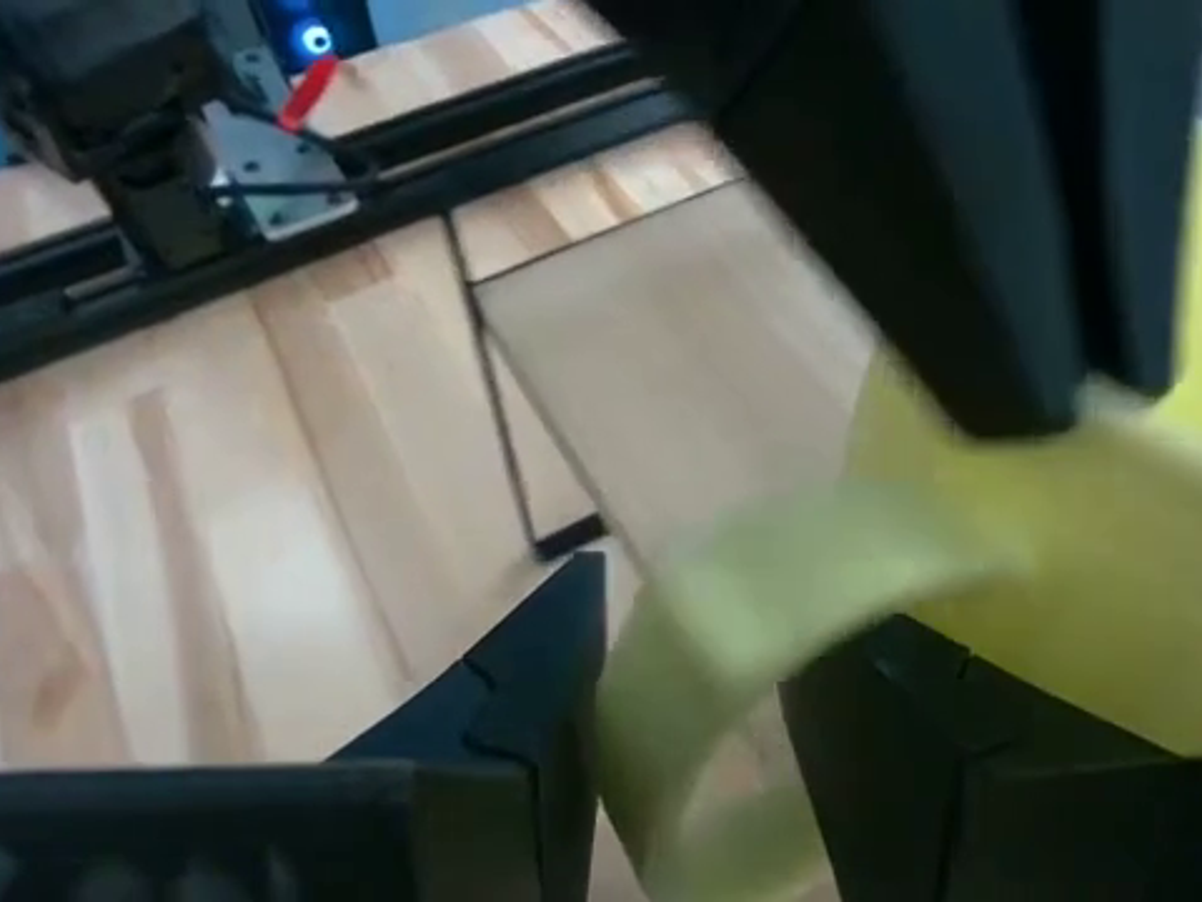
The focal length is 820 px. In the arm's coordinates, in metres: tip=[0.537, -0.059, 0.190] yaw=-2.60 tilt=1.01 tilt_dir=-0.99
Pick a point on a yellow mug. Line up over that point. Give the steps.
Yellow mug: pixel (1170, 559)
Going straight down, the gripper lands at: (702, 863)
Offset right in the image ≈ 0.035 m
Offset up in the image ≈ -0.019 m (as if seen from straight overhead; perspective puts the point's pixel above the landing spot)
Image right, in the arm's axes = (cos(yaw), sin(yaw)) = (cos(-2.60), sin(-2.60)) = (-0.857, -0.516)
Image up, in the arm's axes = (-sin(yaw), cos(yaw)) = (0.516, -0.857)
Move = offset right · image right + offset up · image up = 0.035 · (-0.857, -0.516) + (-0.019) · (0.516, -0.857) = (-0.040, -0.002) m
Target = tip + move = (0.537, -0.059) + (-0.040, -0.002) = (0.497, -0.061) m
Length of the move = √((-0.040)² + (-0.002)²) = 0.040 m
Already lined up (within 0.02 m)? 0.040 ≥ 0.02, so no
